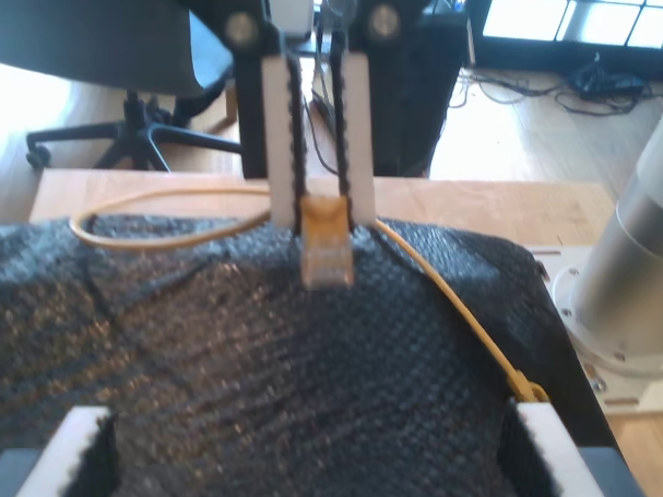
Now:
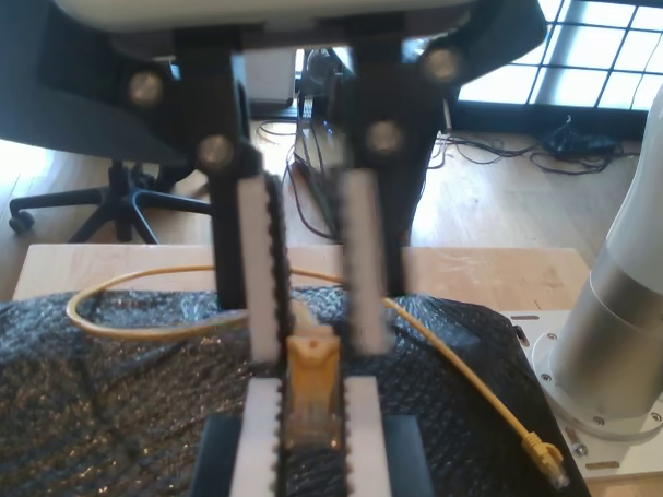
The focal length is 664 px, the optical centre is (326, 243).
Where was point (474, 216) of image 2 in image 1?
[495, 157]
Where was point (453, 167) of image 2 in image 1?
[476, 106]
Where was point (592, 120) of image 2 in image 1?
[621, 59]
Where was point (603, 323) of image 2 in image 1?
[628, 257]
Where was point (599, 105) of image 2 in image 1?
[629, 43]
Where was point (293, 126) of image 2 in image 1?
[311, 61]
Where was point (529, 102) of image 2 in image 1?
[556, 38]
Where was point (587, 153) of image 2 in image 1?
[614, 93]
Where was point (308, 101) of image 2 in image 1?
[327, 34]
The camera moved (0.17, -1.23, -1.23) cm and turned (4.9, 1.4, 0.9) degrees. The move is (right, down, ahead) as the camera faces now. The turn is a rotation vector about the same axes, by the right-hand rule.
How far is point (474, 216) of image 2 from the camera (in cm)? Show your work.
Match in image 1: (495, 157)
Lens distortion: small
With the camera's turn undone = (495, 157) rotated by (-4.9, -1.4, -0.9) degrees = (476, 212)
Disparity in y = 212 - 216 = -4 px, too small to triangulate
Depth by eye ≈ 207.9 cm
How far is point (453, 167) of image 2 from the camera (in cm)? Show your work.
Match in image 1: (476, 106)
Lens distortion: small
With the camera's turn undone = (476, 106) rotated by (-4.9, -1.4, -0.9) degrees = (455, 163)
Disparity in y = 163 - 167 = -4 px, too small to triangulate
Depth by eye ≈ 229.6 cm
